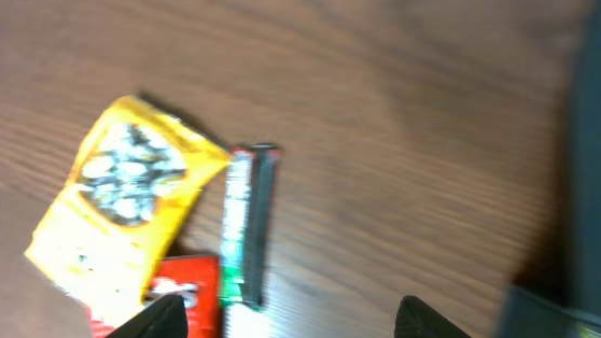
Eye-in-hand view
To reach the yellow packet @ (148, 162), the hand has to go left.
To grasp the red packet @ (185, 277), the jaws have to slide left.
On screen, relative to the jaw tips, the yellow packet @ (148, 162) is higher.
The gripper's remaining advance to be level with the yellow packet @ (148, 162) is 18.8 centimetres.
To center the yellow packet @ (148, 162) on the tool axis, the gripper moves 11.1 centimetres to the left and 3.0 centimetres down.
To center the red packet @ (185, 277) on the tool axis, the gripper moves 8.4 centimetres to the left and 11.8 centimetres down.
